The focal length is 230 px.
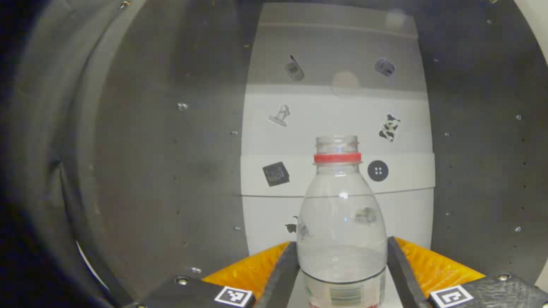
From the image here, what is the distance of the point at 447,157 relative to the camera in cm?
31.4

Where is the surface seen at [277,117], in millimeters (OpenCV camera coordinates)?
(4, -73, 397)

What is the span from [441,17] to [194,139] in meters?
0.502

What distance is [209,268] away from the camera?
222 mm

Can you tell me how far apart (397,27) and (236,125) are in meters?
0.446

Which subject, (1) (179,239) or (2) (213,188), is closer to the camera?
(1) (179,239)

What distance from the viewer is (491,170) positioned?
205mm

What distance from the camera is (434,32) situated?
1.029 ft

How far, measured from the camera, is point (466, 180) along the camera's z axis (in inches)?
10.27

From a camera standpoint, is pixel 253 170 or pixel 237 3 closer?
pixel 237 3

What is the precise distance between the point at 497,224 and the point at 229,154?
16.17 inches

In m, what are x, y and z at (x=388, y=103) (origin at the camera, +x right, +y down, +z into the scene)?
(0.215, -0.107, 0.377)

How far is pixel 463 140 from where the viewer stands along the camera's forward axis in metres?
0.269

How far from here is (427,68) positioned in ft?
1.185

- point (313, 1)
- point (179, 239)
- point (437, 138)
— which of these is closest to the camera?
point (179, 239)

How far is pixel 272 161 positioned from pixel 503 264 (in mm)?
416

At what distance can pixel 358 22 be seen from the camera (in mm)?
405

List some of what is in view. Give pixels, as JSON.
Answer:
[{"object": "clear plastic bottle", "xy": [342, 239]}]
